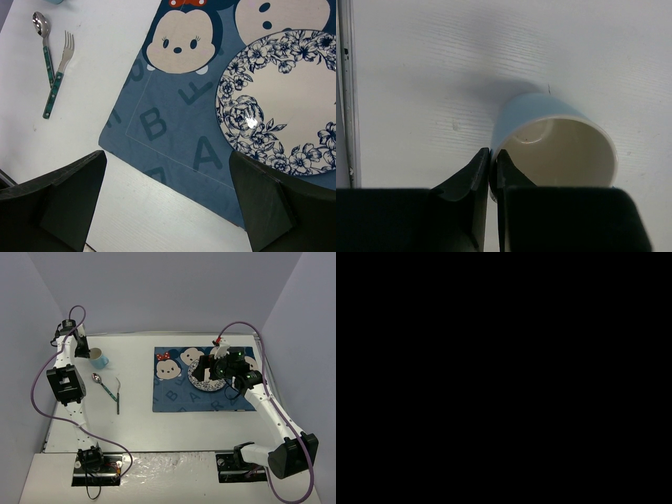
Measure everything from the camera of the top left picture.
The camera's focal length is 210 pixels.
Depth check: is the point at column 185, row 136 in front of the plate at column 283, row 95 from the camera's point of view?
[a] Yes [b] No
Answer: b
Which is farther from the spot the photo was taken from, the point at column 194, row 171 or the point at column 26, row 91?
[a] the point at column 194, row 171 [b] the point at column 26, row 91
Answer: b
the camera and the point at column 18, row 202 more than 1 inch apart?
[a] No [b] Yes
Answer: b
Given the point at column 281, row 199 and the point at column 118, row 179, return the one closer to the camera.
[a] the point at column 281, row 199 [b] the point at column 118, row 179
Answer: a
Need depth of the point at column 297, row 44 from the camera.
[a] 20 inches [b] 12 inches [c] 34 inches
Answer: b
Straight-line distance, the plate at column 283, row 95 to the point at column 26, row 91?
[a] 23 inches [b] 34 inches [c] 15 inches [d] 10 inches
Answer: a
